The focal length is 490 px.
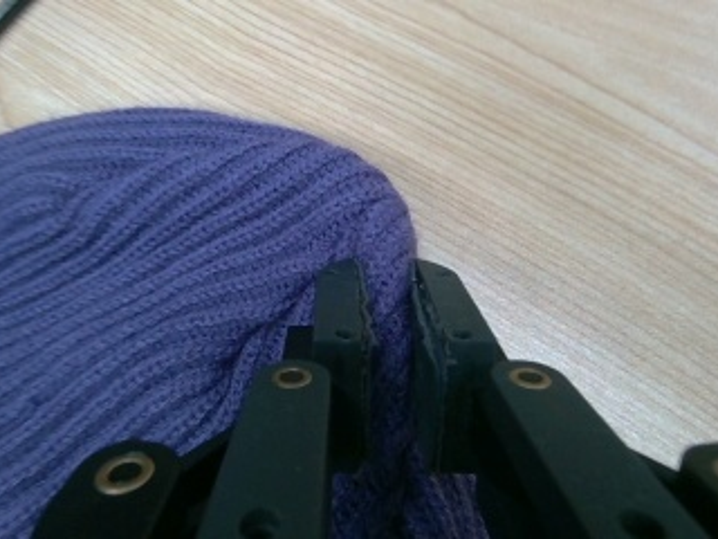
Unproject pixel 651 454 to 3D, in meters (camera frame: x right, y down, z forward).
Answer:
(0.066, 0.042, 0.112)

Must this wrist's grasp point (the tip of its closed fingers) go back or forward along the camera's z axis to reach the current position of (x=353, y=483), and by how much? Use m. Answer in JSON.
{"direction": "back", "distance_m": 0.022}

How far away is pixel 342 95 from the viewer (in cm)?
14.3

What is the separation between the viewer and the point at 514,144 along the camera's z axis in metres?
0.135

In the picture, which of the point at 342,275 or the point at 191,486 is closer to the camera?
the point at 191,486

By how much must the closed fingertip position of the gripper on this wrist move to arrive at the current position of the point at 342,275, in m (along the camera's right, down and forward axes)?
(-0.008, -0.005, -0.016)

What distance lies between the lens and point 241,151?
0.120 meters

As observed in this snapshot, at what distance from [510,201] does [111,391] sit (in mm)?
105

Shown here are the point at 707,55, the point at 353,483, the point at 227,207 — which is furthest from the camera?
the point at 707,55

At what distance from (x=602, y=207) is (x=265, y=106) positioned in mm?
98

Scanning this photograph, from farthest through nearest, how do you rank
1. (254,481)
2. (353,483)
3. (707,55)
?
(707,55) → (353,483) → (254,481)

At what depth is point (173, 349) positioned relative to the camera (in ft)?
0.320

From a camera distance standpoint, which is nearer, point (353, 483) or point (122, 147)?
point (353, 483)

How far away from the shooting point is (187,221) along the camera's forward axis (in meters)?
0.113

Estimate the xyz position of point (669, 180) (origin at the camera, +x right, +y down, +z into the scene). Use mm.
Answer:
(82, -23, 130)

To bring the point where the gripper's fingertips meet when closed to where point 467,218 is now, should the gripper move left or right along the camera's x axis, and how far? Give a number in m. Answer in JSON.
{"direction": "right", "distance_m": 0.024}

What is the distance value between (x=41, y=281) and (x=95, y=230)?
1.7 cm

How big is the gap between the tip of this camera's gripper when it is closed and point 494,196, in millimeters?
45

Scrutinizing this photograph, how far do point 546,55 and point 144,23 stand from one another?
0.126m

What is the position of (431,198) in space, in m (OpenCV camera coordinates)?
(0.020, -0.019, 0.133)

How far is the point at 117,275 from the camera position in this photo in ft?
0.359

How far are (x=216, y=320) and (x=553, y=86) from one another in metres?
0.112

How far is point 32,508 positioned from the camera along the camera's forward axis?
3.58 inches

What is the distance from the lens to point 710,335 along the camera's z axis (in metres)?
0.119

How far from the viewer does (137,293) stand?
10.6 cm

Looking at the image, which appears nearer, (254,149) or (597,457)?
(597,457)
